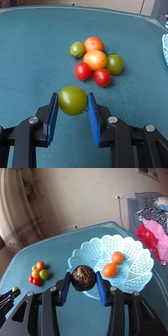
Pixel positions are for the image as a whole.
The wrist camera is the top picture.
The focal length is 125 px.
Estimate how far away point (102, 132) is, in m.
0.07
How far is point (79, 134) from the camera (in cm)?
13.7
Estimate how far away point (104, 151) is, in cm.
12.2
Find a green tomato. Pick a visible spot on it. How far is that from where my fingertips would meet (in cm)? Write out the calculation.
Where the fingertips would meet: at (72, 98), depth ≈ 13.1 cm
Green tomato: at (72, 100), depth ≈ 10.9 cm
Ahead = object depth − fingertip depth = 10.9 − 13.1 = -2.2 cm
Right of the fingertips ≈ 0.1 cm
Down from the fingertips ≈ -0.4 cm
Straight-line distance = √(ahead² + right² + down²) = √((-2.2)² + 0.1² + (-0.4)²) = 2.2 cm
